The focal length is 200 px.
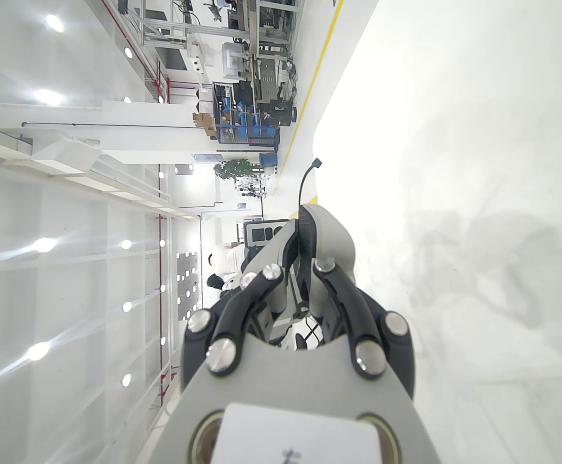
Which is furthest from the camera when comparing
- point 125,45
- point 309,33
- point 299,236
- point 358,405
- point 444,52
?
point 125,45

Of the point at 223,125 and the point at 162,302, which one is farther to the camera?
the point at 162,302

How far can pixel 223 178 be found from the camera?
18.470ft

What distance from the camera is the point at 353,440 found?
43 mm

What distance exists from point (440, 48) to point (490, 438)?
13.99 inches

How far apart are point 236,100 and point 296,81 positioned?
4.760 feet

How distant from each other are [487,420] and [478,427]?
1.4cm

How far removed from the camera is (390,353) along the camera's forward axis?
61 mm

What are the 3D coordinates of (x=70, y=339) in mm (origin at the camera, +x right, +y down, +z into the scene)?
(-4405, 2370, 3762)

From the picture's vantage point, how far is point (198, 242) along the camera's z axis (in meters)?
6.907

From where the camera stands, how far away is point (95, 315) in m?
4.301

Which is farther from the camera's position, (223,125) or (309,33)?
(223,125)

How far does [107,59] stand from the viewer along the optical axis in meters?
4.685

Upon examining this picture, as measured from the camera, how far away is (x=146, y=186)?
604.8 cm

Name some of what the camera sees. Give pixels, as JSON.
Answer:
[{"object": "zip tie", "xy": [317, 163]}]

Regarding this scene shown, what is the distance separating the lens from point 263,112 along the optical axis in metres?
3.700

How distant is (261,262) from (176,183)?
786.8 cm

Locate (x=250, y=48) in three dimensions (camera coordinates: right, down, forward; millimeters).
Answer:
(-775, -2783, 3222)
